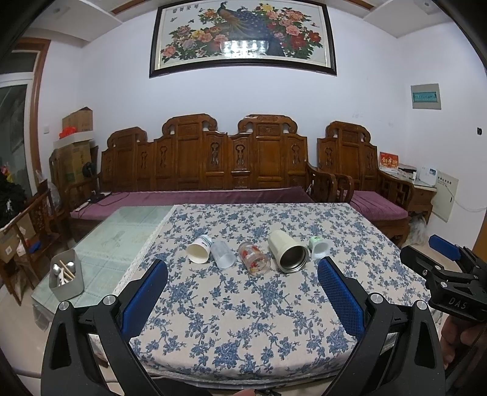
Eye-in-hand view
Compare the depth of the purple cushioned seat at 373,205 and the paper cup at 198,250; which is closer to the camera?
Answer:
paper cup
Tell me the width of the paper cup at 198,250 in the real world. Give it in mm. No need to be exact. Number only.
Answer:
69
In the actual world, the purple cushioned seat at 373,205 is how far from the paper cup at 198,250 in mm? No need to be exact. Number only.
Answer:
1268
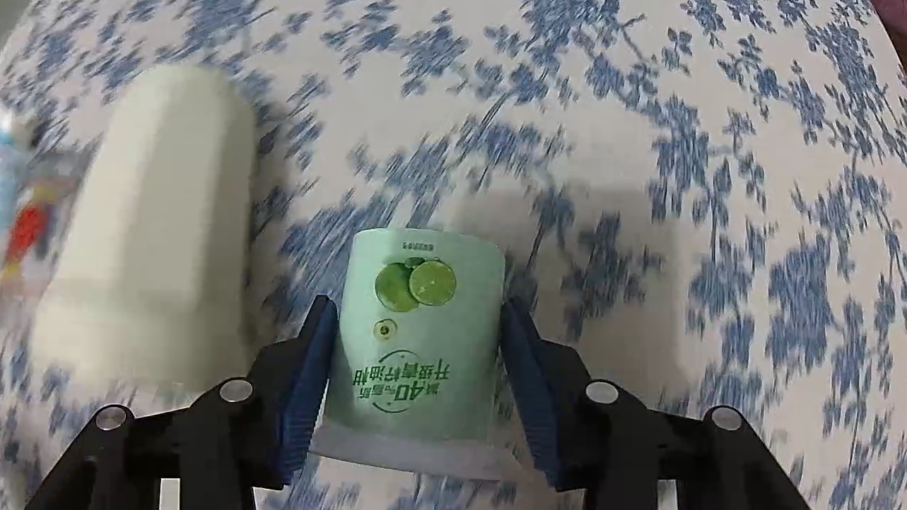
Compare the depth of the green cup and the blue-flower cloth; which is closer to the camera?
Answer:
green cup
Tell me the width of the green cup in the real world. Give it in mm. No need to be exact. Number only.
Answer:
40
In the actual world, the blue-flower cloth at 611,61 is how far from the green cup at 422,297 in mm? No need to be exact. Number only.
Answer:
171
